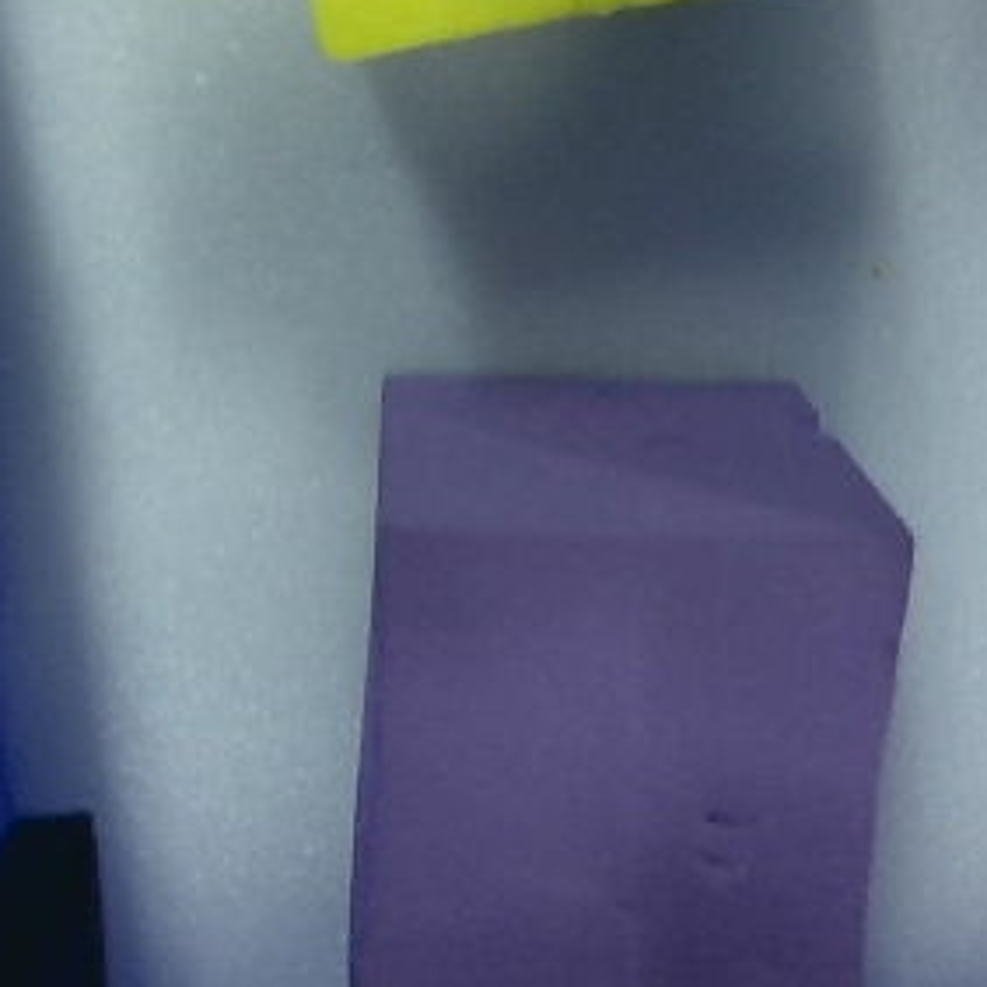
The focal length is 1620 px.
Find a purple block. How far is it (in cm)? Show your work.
Position in the image: (638, 603)
Opposite edges: (369, 684), (886, 717)
Size in pixels = sqrt((886 - 369)**2 + (717 - 684)**2) = 518 px
True size ~ 5.6 cm
Depth = focal length * true size / size in pixels = 1620 * 5.6 / 518 = 17.5 cm
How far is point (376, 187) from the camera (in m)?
0.223
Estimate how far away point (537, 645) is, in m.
0.175
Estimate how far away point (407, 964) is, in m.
0.182
